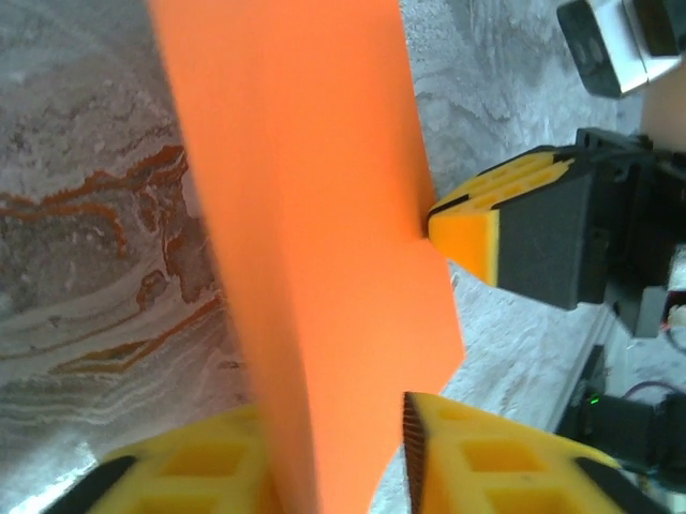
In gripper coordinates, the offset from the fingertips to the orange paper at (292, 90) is 0.021 m to the left, 0.062 m up and 0.078 m forward.
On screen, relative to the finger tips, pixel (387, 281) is higher.
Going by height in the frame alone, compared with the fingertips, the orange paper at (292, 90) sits higher.
